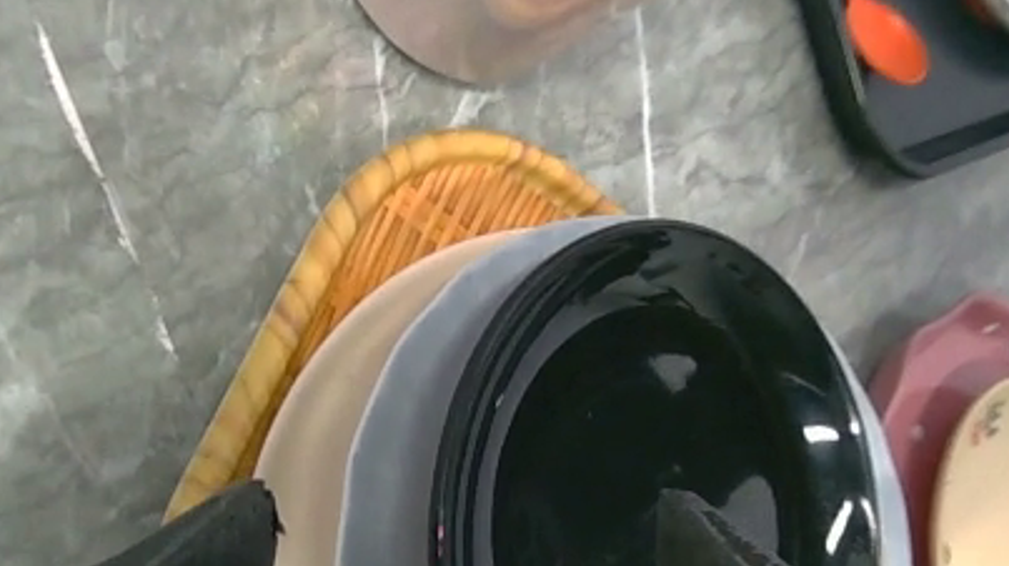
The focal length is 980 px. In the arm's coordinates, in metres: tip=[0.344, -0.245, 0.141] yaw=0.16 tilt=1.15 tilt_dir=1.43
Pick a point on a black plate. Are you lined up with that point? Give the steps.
Black plate: pixel (652, 361)
Spot straight below the gripper: (208, 527)
Error right in the picture: about 0.083 m
Error up in the picture: about 0.041 m
Picture right, in the arm's axes = (cos(yaw), sin(yaw)) = (cos(0.16), sin(0.16)) = (0.987, 0.159)
Picture up, in the arm's axes = (-sin(yaw), cos(yaw)) = (-0.159, 0.987)
Move = error right * picture right + error up * picture up = 0.083 * (0.987, 0.159) + 0.041 * (-0.159, 0.987) = (0.075, 0.054) m
New position = tip + move = (0.344, -0.245) + (0.075, 0.054) = (0.419, -0.191) m
Distance to move = sqrt(0.075^2 + 0.054^2) = 0.092 m
Lined up (within 0.02 m)? 0.092 >= 0.02, so no
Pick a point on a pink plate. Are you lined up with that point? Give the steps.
Pink plate: pixel (932, 379)
Spot straight below the gripper: (208, 527)
Error right in the picture: about 0.303 m
Error up in the picture: about 0.073 m
Picture right, in the arm's axes = (cos(yaw), sin(yaw)) = (cos(0.16), sin(0.16)) = (0.987, 0.159)
Picture up, in the arm's axes = (-sin(yaw), cos(yaw)) = (-0.159, 0.987)
Move = error right * picture right + error up * picture up = 0.303 * (0.987, 0.159) + 0.073 * (-0.159, 0.987) = (0.287, 0.120) m
New position = tip + move = (0.344, -0.245) + (0.287, 0.120) = (0.631, -0.125) m
Distance to move = sqrt(0.287^2 + 0.120^2) = 0.311 m
Lined up (within 0.02 m)? 0.311 >= 0.02, so no
